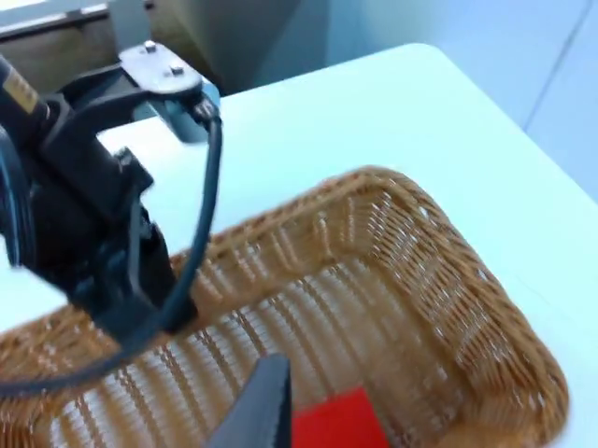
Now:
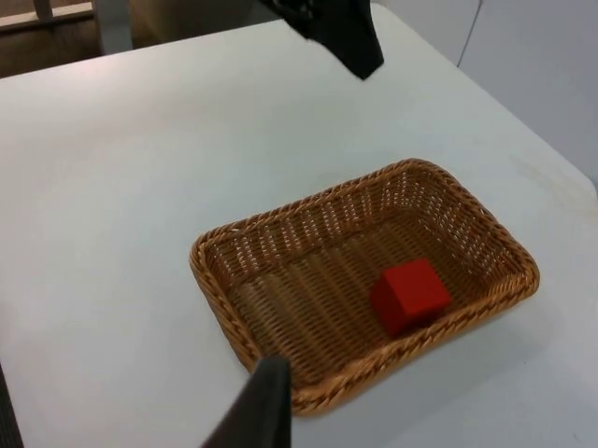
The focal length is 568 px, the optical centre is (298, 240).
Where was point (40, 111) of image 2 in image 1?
hidden
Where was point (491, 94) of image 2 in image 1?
[564, 168]
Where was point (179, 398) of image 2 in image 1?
out of view
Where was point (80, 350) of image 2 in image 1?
out of view
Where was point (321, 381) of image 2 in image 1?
out of view
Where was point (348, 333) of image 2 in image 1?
out of view
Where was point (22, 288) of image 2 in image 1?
out of view
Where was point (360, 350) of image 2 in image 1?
out of view
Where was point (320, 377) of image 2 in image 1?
out of view
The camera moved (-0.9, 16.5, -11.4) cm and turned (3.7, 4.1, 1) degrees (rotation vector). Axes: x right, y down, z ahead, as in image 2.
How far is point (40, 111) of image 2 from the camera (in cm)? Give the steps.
Match in image 1: hidden, so can't triangulate
Depth ~ 69.3 cm
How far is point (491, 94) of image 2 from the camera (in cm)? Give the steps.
Match in image 1: (564, 168)
Lens distortion: small
With the camera's turn undone = (564, 168) rotated by (-3.7, -4.1, -1) degrees = (514, 203)
Disparity in y = 203 - 94 = 109 px
Pixels from centre = 203 - 240 = -37 px
Depth = (focal length * move down - pixels from centre * move ahead) / disparity = (568 * 16.5 - (-37) * (-11.4)) / 109 = (9372 - 421.8) / 109 = 8950.2 / 109 = 82.1 cm
